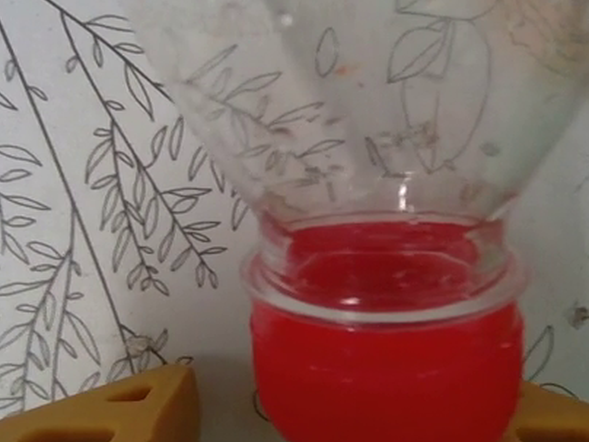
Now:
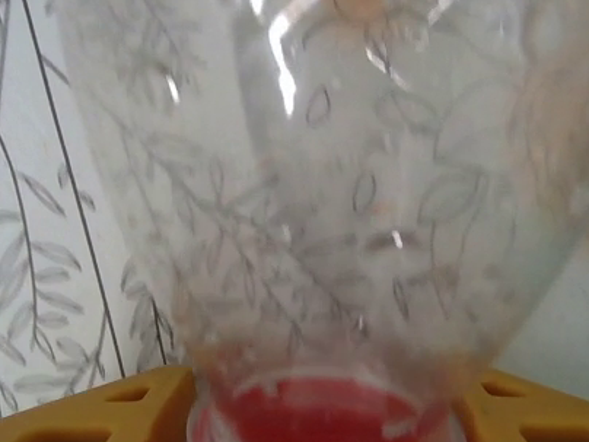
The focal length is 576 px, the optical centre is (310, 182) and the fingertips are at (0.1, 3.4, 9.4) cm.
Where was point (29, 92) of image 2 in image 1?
out of view
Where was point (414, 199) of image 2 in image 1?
[380, 56]
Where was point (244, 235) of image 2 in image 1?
[206, 111]
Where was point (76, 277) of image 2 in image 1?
[38, 173]
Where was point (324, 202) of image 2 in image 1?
[286, 68]
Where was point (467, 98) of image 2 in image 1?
out of view
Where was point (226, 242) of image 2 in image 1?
[188, 121]
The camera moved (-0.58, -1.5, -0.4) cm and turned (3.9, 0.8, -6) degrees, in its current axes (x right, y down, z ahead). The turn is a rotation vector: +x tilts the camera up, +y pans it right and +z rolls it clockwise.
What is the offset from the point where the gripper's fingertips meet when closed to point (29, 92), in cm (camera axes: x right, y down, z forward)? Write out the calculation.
Same point in image 1: out of view, so can't triangulate
Depth by eye ≈ 9.1 cm
Right of the camera = (x − centre x) × depth ÷ focal length = (29 − 310) × 9.1 ÷ 576 = -4.4 cm
Down from the camera = (y − centre y) × depth ÷ focal length = (92 − 182) × 9.1 ÷ 576 = -1.4 cm
From the fingertips = (right, down, depth) − fingertips = (-4.4, -1.4, 9.1) − (0.1, 3.4, 9.4) = (-4.5, -4.8, -0.3) cm
Would the fingertips close on that exact spot? no
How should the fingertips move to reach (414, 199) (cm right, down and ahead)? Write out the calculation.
Same point in image 1: (380, 56)
Lens distortion: small
Corrected for the turn = (380, 56) rotated by (-3.9, -0.8, 6) degrees = (382, 104)
Parallax in y = 104 − 199 = -95 px
Pixels from centre = 104 − 182 = -78 px
Depth = (focal length × move down − pixels from centre × move ahead) ÷ parallax = (576 × (-1.5) − (-78) × (-0.4)) ÷ (-95) = (-864 − 31.2) ÷ (-95) = -895.2 ÷ (-95) = 9.4 cm
Right of the camera = (x − centre x) × depth ÷ focal length = (414 − 310) × 9.4 ÷ 576 = 1.7 cm
Down from the camera = (y − centre y) × depth ÷ focal length = (199 − 182) × 9.4 ÷ 576 = 0.3 cm
From the fingertips = (right, down, depth) − fingertips = (1.7, 0.3, 9.4) − (0.1, 3.4, 9.4) = (1.6, -3.1, 0.0) cm
Would the fingertips close on that exact spot? no
